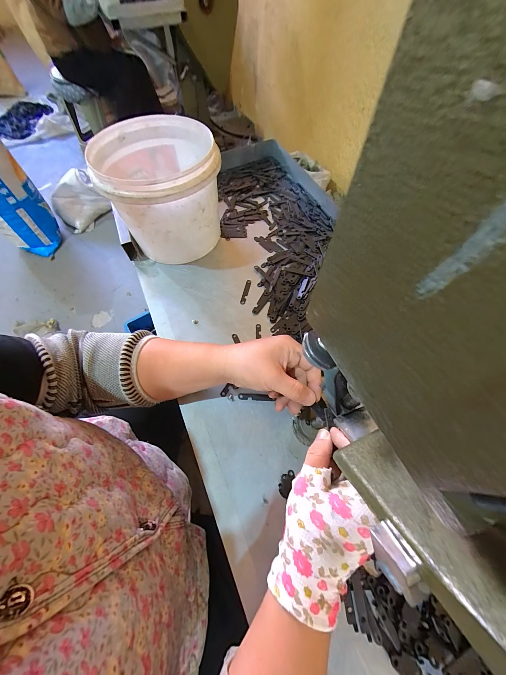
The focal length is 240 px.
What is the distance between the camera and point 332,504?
0.190 m

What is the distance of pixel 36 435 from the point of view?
0.195 meters

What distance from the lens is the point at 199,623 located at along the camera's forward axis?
0.316m

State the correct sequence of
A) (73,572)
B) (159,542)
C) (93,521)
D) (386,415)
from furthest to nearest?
(159,542)
(93,521)
(73,572)
(386,415)

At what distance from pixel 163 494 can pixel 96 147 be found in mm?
518

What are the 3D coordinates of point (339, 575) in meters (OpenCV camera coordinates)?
(0.064, 0.176, 0.180)

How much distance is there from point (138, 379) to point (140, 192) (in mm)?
245

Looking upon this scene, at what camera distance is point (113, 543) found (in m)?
0.201

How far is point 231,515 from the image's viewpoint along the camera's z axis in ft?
0.913

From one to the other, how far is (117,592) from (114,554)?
2.4 cm

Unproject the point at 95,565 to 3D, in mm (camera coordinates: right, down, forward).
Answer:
(-119, 172, 184)

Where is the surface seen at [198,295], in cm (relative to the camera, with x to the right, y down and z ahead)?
(-9.4, -7.3, 42.5)

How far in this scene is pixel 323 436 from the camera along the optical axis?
24.1cm

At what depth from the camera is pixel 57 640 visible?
5.78 inches

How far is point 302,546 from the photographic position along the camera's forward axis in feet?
0.610

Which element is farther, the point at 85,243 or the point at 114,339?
the point at 85,243

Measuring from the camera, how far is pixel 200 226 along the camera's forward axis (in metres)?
0.412

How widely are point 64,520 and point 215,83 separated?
2578mm

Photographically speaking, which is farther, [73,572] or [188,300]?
[188,300]

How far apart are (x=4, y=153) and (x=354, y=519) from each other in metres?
1.977

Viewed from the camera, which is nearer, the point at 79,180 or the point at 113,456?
the point at 113,456

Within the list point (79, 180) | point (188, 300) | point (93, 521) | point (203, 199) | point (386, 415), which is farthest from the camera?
point (79, 180)

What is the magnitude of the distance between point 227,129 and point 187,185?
2.520m
